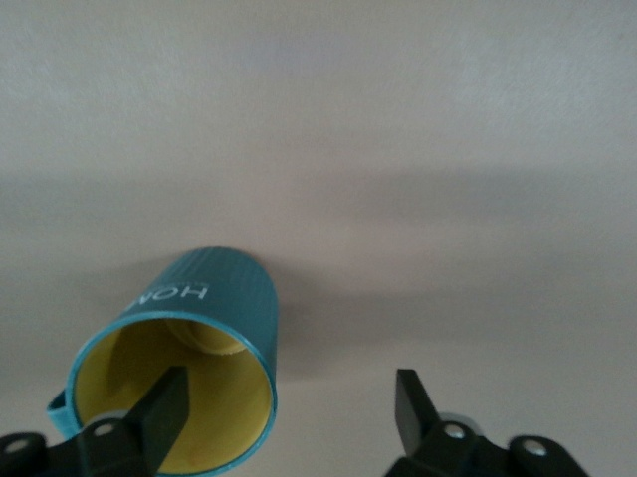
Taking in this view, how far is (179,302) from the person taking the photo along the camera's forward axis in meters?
0.156

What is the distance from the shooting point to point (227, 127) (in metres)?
0.216

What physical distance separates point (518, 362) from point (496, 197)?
124mm

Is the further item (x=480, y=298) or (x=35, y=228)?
(x=480, y=298)

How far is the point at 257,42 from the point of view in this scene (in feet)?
0.673

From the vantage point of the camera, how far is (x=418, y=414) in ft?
0.382

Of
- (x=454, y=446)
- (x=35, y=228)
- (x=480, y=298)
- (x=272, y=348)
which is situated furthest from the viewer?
(x=480, y=298)

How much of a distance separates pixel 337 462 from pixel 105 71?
0.982 ft

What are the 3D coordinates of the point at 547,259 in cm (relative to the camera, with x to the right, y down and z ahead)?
(15.0, 1.3, 25.3)

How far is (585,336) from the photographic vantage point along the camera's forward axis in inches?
10.69

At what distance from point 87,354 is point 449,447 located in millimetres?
136

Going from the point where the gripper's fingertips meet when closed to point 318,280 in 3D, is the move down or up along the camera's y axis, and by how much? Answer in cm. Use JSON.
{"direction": "up", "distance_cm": 3.4}

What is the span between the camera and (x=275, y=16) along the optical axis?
0.663 ft

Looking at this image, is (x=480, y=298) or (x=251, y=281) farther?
(x=480, y=298)

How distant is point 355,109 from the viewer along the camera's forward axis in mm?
218

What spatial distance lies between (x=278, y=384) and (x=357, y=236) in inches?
4.62

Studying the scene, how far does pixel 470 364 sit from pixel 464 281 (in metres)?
0.064

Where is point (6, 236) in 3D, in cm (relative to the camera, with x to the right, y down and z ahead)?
(-18.4, -0.2, 22.4)

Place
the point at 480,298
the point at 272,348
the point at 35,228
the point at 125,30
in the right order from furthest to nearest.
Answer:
the point at 480,298 → the point at 35,228 → the point at 125,30 → the point at 272,348

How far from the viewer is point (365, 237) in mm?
239

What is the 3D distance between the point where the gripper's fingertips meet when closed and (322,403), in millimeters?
122

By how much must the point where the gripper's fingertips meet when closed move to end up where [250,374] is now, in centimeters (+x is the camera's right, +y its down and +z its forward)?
(-3.0, 1.8, 5.9)

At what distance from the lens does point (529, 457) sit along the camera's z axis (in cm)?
9.4

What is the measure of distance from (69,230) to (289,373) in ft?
0.538

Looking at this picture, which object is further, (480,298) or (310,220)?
(480,298)

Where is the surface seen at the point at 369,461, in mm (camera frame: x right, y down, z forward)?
(37, 168, 289)

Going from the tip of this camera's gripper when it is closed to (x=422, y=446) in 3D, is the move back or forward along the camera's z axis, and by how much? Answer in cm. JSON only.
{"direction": "back", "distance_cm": 6.3}
